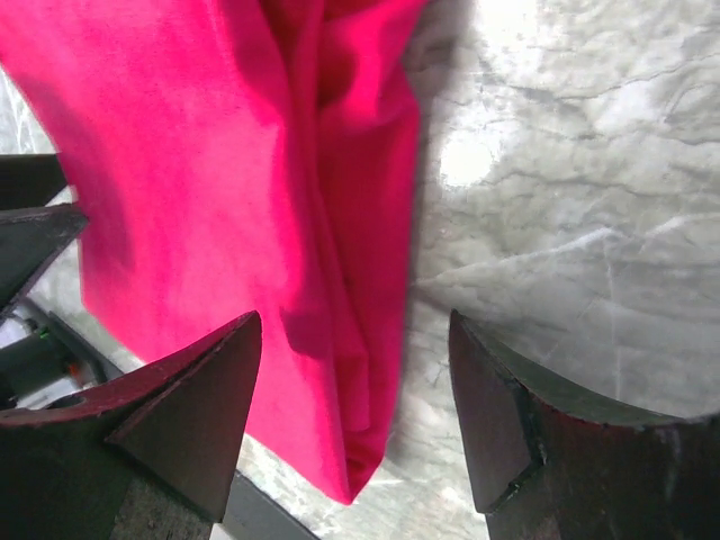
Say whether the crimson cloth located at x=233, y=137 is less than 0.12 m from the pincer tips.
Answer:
Yes
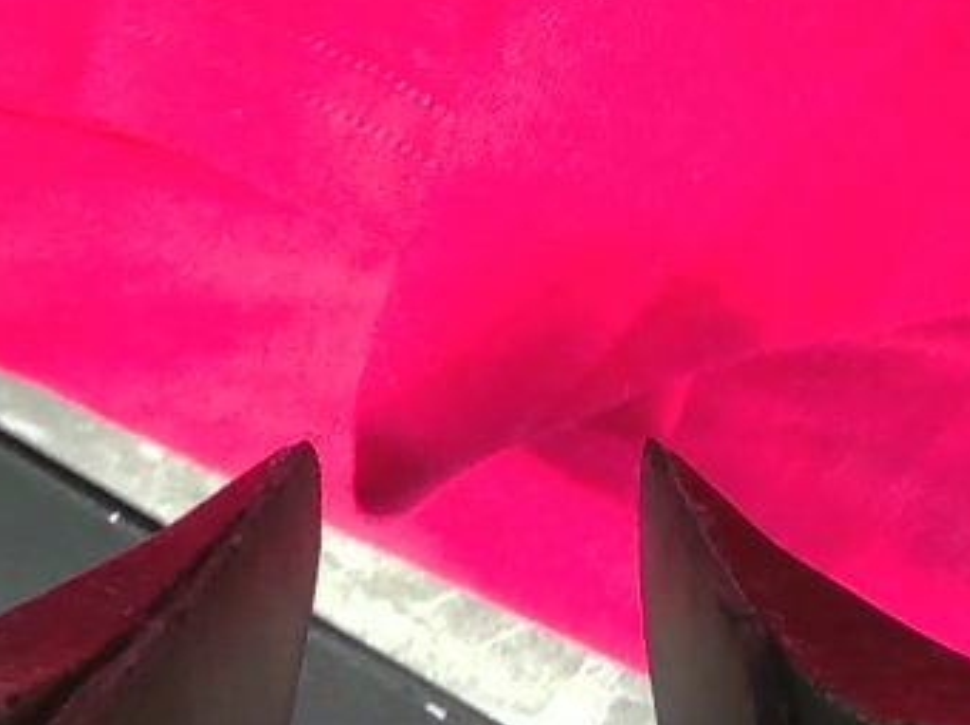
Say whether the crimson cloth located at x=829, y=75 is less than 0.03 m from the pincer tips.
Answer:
No
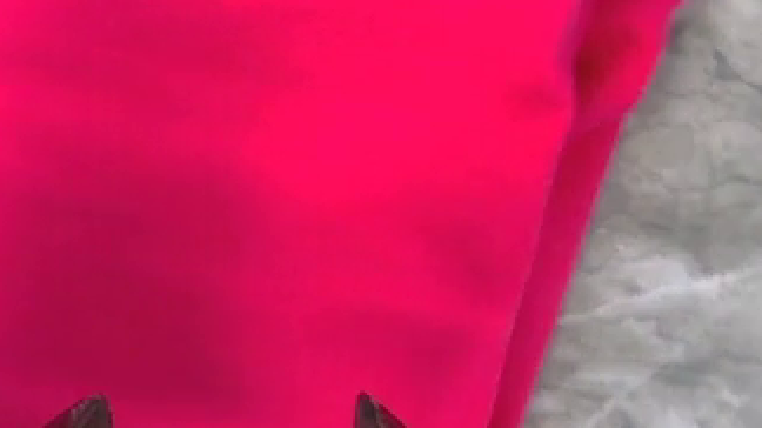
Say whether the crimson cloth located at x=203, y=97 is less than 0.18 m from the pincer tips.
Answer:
Yes
